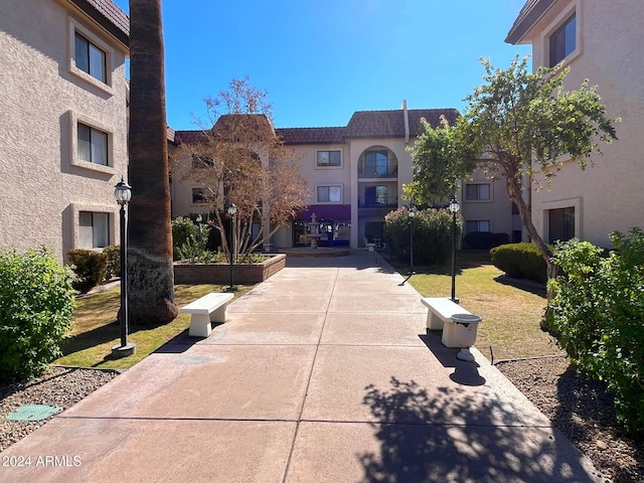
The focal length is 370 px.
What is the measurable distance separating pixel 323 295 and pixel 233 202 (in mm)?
5990

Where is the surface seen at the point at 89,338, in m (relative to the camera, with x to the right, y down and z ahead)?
(-4.27, 1.78, 6.80)

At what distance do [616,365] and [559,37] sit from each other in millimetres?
13934

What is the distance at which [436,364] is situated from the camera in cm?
538

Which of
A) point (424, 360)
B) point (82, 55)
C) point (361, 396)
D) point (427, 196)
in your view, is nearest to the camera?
point (361, 396)

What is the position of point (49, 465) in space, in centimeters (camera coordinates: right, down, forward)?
(-230, 189, 314)

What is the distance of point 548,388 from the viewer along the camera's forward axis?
14.9 feet

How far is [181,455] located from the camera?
3238 millimetres

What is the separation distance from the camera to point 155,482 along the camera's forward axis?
2896mm

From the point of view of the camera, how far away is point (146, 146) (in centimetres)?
756

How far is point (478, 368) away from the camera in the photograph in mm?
5242

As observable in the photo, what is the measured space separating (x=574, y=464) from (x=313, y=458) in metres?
2.18

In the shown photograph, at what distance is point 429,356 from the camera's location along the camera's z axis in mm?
5695

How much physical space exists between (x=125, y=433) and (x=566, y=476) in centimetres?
391

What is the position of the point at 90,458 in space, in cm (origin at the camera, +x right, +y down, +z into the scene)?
(-201, 188, 322)

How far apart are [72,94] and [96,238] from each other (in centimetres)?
485

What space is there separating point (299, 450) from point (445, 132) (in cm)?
696

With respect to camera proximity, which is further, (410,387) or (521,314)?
(521,314)

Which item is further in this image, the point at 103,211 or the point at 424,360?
the point at 103,211

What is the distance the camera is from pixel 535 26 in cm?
1359

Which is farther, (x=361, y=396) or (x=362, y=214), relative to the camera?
(x=362, y=214)

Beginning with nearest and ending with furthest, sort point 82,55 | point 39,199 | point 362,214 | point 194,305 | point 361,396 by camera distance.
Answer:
1. point 361,396
2. point 194,305
3. point 39,199
4. point 82,55
5. point 362,214

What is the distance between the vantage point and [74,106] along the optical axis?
12.2 meters
